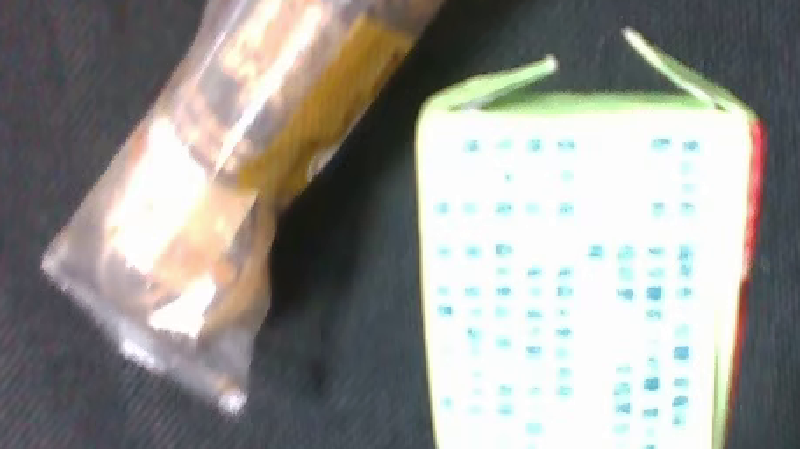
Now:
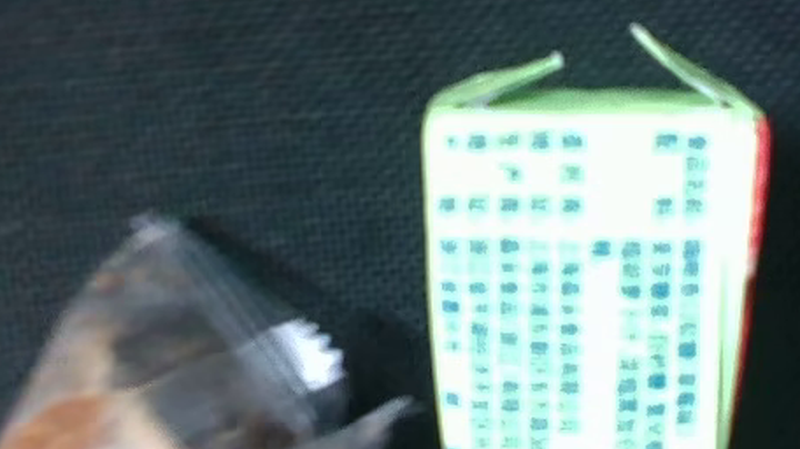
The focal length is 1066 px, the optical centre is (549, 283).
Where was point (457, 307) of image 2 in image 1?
moved
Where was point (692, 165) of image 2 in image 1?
moved
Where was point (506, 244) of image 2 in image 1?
moved
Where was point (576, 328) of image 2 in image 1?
moved
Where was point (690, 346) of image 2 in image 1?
moved
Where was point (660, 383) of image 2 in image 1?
moved
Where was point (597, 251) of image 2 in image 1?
moved
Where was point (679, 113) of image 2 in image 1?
moved
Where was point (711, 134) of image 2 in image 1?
moved
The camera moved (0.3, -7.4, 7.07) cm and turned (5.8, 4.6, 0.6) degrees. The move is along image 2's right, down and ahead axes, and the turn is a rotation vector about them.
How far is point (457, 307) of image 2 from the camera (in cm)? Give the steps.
In image 1: it moved, so can't triangulate
Estimated depth ≈ 8.8 cm
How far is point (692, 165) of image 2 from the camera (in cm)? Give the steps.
In image 1: it moved, so can't triangulate
Estimated depth ≈ 8.5 cm
